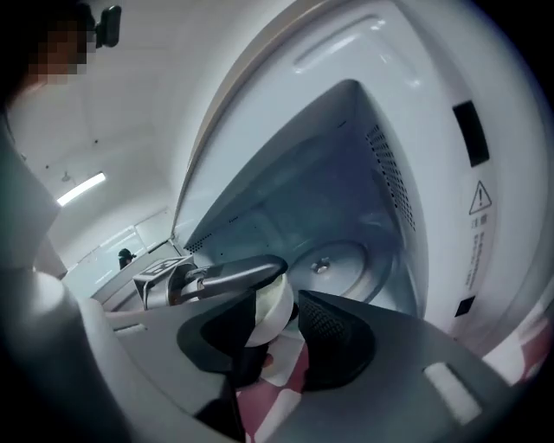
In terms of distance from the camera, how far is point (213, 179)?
78 mm

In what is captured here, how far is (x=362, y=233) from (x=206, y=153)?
0.900ft

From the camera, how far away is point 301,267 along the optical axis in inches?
10.59

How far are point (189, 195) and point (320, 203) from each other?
10.99 inches

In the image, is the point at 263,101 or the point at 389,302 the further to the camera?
the point at 389,302

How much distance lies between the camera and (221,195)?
0.09 meters

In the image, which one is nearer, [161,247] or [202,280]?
[202,280]

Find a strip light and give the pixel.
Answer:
[81,189]

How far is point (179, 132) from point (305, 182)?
2211mm

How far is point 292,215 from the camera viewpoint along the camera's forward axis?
1.205ft

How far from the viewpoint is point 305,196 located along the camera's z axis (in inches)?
12.72

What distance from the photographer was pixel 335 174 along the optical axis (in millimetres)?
261

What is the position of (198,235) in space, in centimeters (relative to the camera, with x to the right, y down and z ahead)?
(-12.6, 2.1, 18.9)

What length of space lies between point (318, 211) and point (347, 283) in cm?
19.7

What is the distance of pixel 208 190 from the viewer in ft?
0.28

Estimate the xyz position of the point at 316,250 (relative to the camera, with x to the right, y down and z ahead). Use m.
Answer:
(0.089, 0.065, 0.296)

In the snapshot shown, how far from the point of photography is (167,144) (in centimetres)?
173.8

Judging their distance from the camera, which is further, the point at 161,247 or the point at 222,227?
the point at 222,227
